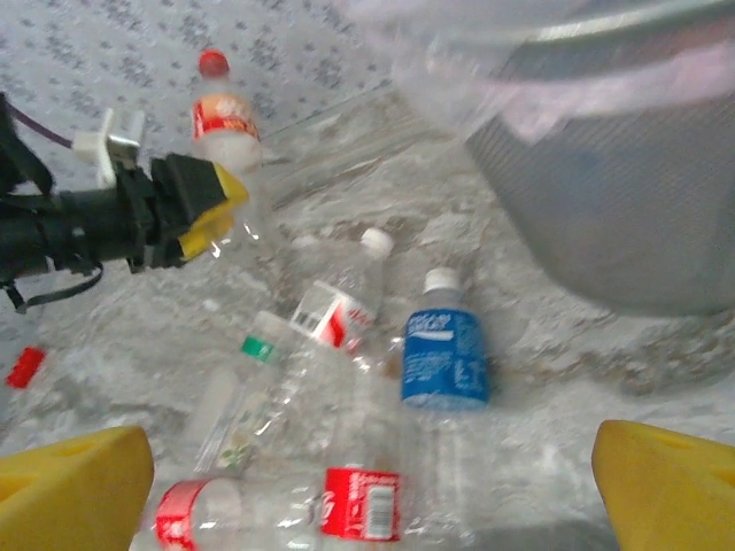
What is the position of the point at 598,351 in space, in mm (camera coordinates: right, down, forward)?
(174, 58, 338)

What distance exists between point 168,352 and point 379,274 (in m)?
0.326

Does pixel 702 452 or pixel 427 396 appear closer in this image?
pixel 702 452

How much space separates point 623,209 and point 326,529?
28.5cm

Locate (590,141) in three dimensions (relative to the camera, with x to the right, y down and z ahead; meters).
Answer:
(0.078, -0.047, 0.156)

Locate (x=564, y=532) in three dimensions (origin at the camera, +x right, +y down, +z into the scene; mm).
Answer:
(133, 174, 302)

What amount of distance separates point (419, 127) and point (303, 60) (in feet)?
0.639

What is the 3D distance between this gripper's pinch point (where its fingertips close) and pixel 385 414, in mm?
320

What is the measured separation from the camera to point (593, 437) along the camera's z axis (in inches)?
12.48

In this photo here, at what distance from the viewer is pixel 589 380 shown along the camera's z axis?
1.093 feet

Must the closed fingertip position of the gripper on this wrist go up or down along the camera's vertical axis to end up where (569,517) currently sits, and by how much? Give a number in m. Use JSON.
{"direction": "down", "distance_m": 0.130}

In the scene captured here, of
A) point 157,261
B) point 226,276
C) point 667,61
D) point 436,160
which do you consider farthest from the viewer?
point 226,276

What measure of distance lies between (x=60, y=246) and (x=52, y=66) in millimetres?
454

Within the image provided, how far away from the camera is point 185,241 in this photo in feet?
1.290

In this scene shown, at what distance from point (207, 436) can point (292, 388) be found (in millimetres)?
102

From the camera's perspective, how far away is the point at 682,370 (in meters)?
0.307

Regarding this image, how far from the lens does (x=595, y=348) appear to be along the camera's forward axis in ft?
1.116

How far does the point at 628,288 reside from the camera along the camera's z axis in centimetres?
29.5

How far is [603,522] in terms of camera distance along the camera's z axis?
0.963ft

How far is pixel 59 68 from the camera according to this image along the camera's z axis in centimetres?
60.8

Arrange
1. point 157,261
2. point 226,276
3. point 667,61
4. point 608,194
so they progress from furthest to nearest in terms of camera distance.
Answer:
point 226,276
point 157,261
point 608,194
point 667,61

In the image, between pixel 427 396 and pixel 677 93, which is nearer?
pixel 677 93

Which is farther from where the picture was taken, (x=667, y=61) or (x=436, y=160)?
(x=436, y=160)

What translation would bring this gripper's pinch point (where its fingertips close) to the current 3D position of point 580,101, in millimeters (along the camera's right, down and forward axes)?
(65, -90, 45)

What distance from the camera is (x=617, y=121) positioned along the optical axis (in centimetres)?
14.2

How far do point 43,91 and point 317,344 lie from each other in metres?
0.590

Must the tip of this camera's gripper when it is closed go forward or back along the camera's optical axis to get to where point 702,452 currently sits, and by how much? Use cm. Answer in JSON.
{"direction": "back", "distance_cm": 1.9}
